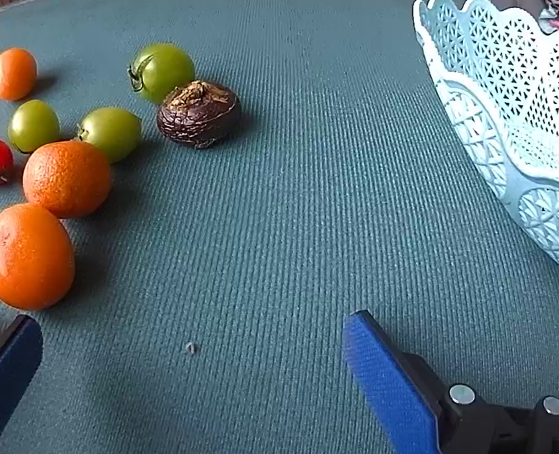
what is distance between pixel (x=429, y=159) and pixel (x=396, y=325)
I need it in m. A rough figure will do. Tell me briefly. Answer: Somewhere around 0.09 m.
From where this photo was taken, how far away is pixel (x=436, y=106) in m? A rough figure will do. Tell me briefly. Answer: Close to 0.20 m.
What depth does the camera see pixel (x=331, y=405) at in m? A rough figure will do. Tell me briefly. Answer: It's about 0.11 m away.
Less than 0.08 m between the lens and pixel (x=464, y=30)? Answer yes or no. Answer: no
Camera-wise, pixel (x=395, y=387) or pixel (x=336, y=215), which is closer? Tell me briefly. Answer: Should be pixel (x=395, y=387).
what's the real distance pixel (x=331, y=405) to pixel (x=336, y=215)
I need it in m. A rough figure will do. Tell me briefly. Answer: 0.08 m
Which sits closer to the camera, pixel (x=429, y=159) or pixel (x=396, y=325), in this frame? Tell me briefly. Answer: Looks like pixel (x=396, y=325).
